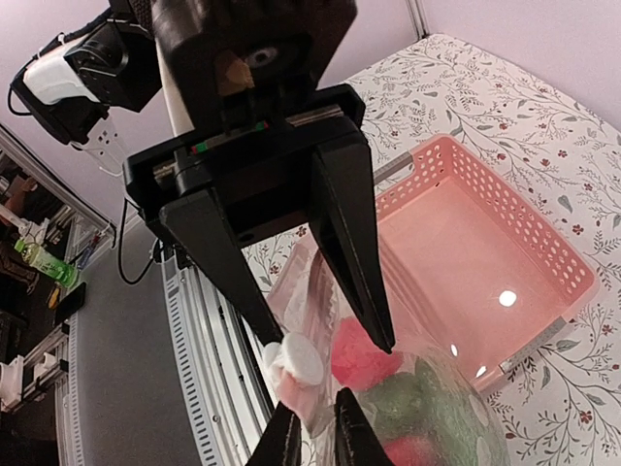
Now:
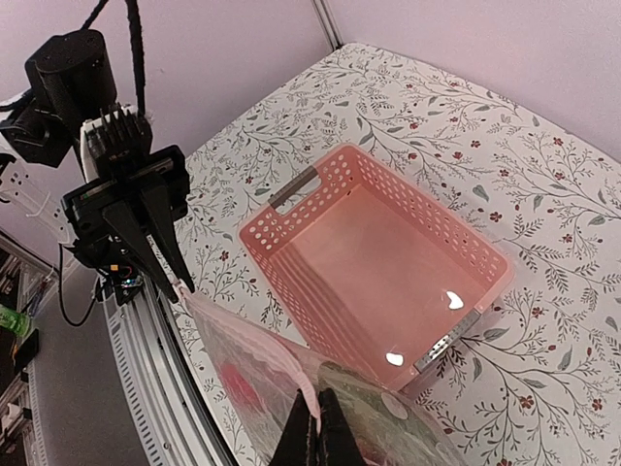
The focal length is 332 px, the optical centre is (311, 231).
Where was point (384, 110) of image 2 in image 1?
[474, 106]
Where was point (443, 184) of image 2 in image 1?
[530, 190]
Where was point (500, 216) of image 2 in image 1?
[581, 229]
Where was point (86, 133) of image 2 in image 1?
moved
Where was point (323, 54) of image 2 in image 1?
[409, 42]
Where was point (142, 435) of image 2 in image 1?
[189, 404]
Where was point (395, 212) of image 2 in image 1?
[483, 210]
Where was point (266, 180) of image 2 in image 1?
hidden
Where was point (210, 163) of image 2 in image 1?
hidden
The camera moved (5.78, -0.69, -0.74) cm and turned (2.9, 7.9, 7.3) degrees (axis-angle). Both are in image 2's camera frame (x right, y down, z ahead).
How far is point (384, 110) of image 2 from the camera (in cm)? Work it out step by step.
Match in image 1: (474, 106)
Lens distortion: too large to triangulate
Depth by eye ≈ 59.6 cm
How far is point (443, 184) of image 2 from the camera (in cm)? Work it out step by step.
Match in image 1: (530, 190)
Lens distortion: too large to triangulate
Depth by eye ≈ 46.2 cm
